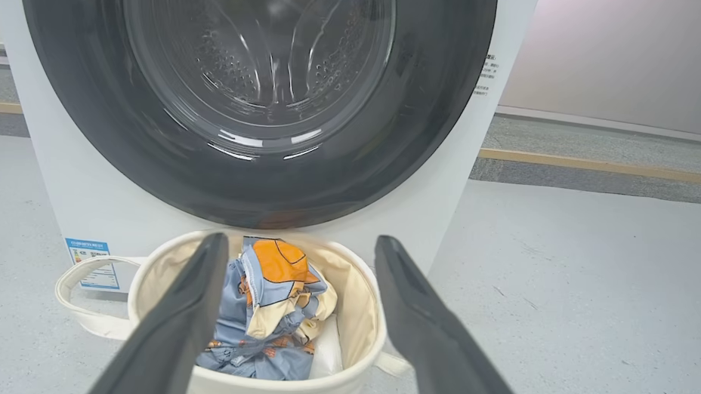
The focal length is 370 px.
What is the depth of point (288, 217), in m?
0.52
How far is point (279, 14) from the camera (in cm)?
44.2
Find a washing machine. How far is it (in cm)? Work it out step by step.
Pixel: (259, 78)
Opposite edges: (22, 106), (495, 106)
Size in the image = 495 − 22 = 473 px
Physical size ≈ 60.9 cm
Distance from the camera = focal length × physical size ÷ size in the image = 370 × 60.9 ÷ 473 = 47.6 cm
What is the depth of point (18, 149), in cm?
119.0
